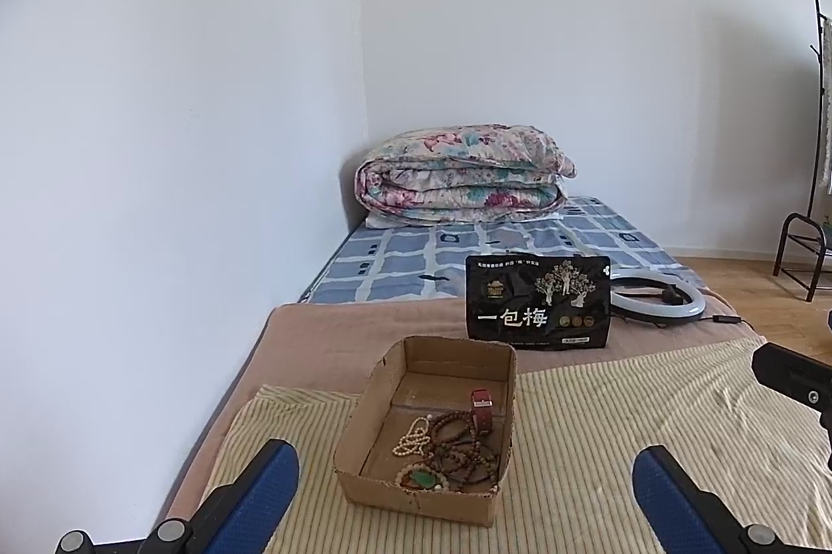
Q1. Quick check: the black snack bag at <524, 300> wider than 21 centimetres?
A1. no

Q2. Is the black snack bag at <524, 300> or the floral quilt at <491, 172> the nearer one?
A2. the black snack bag

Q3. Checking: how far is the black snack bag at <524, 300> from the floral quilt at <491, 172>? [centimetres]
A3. about 80.0 centimetres

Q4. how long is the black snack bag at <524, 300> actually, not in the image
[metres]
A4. about 0.233 metres

